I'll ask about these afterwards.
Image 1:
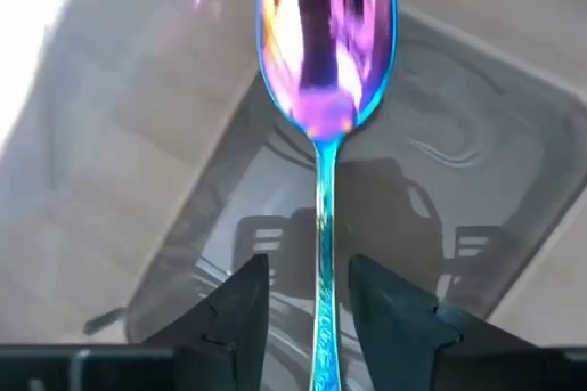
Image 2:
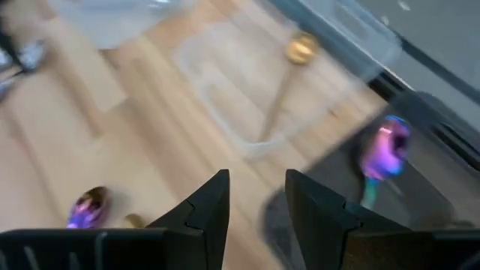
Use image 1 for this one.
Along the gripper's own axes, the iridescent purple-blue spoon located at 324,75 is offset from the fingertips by 0 cm to the right, 5 cm up and 2 cm forward.
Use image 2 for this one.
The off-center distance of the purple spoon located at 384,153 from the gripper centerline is 13 cm to the right.
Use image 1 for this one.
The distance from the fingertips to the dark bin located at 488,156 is 7 cm.
